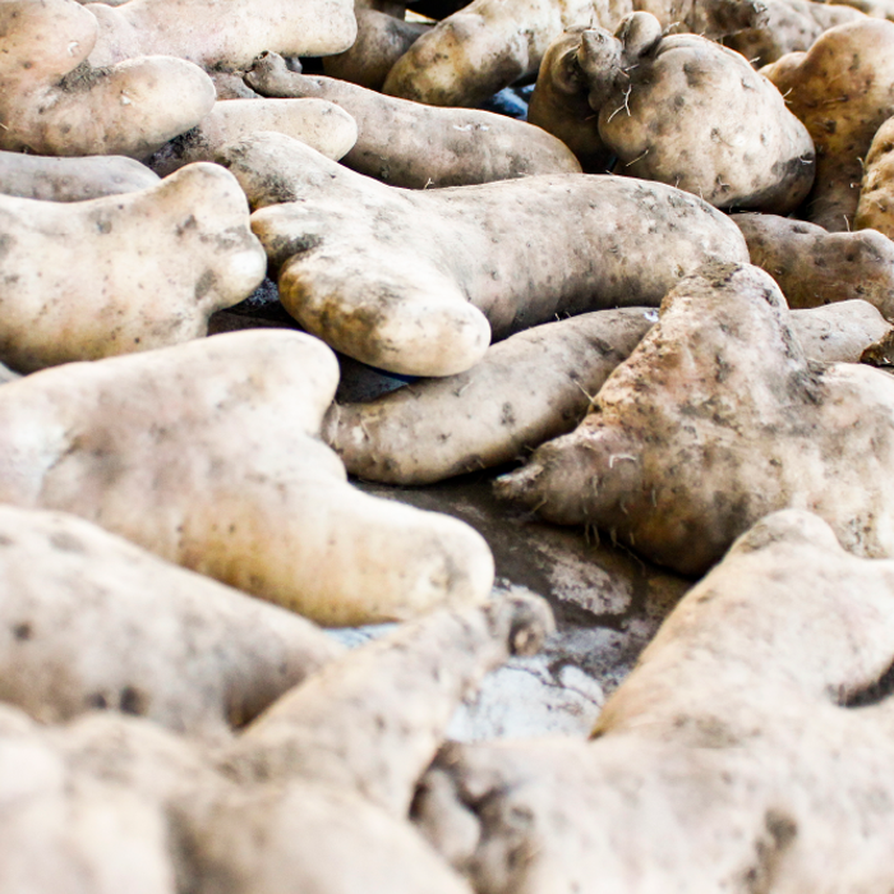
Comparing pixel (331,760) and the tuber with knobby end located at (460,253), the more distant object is the tuber with knobby end located at (460,253).
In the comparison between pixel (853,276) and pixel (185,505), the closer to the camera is pixel (185,505).
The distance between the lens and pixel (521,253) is 0.531 m.
